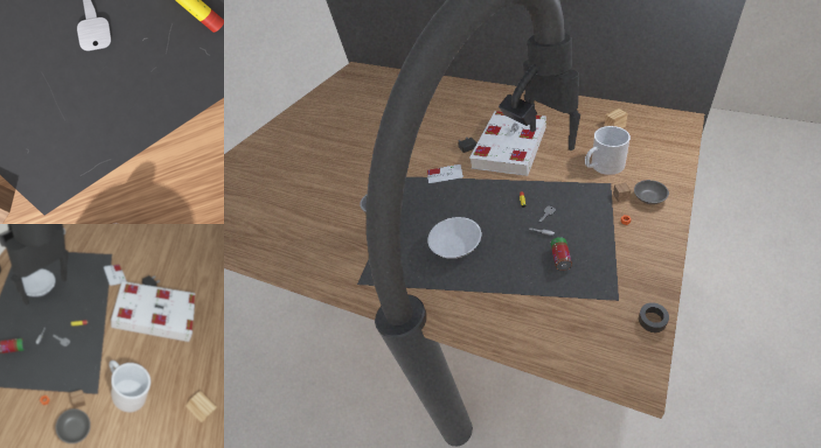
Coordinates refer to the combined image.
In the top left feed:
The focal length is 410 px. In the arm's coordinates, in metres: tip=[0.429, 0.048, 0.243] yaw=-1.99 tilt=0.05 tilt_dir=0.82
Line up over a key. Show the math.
Key: pixel (93, 29)
Going straight down, the gripper lands at: (78, 21)
Gap right in the image ≈ 0.011 m
Gap up in the image ≈ -0.005 m
Image right, in the arm's axes = (cos(yaw), sin(yaw)) = (cos(-1.99), sin(-1.99)) = (-0.407, -0.913)
Image up, in the arm's axes = (-sin(yaw), cos(yaw)) = (0.913, -0.407)
Move = gap right × image right + gap up × image up = 0.011 × (-0.407, -0.913) + (-0.005) × (0.913, -0.407) = (-0.009, -0.008) m
New position = tip + move = (0.429, 0.048) + (-0.009, -0.008) = (0.420, 0.040) m
Distance to move = √((-0.009)² + (-0.008)²) = 0.012 m
Lined up to begin with (within 0.02 m)? 0.012 < 0.02, so yes
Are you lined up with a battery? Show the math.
Battery: pixel (203, 13)
Going straight down, the gripper lands at: (78, 21)
Gap right in the image ≈ 0.084 m
Gap up in the image ≈ 0.007 m
Image right, in the arm's axes = (cos(yaw), sin(yaw)) = (cos(-1.99), sin(-1.99)) = (-0.407, -0.913)
Image up, in the arm's axes = (-sin(yaw), cos(yaw)) = (0.913, -0.407)
Move = gap right × image right + gap up × image up = 0.084 × (-0.407, -0.913) + 0.007 × (0.913, -0.407) = (-0.028, -0.080) m
New position = tip + move = (0.429, 0.048) + (-0.028, -0.080) = (0.401, -0.032) m
Distance to move = √((-0.028)² + (-0.080)²) = 0.085 m
Lined up (within 0.02 m)? 0.085 ≥ 0.02, so no
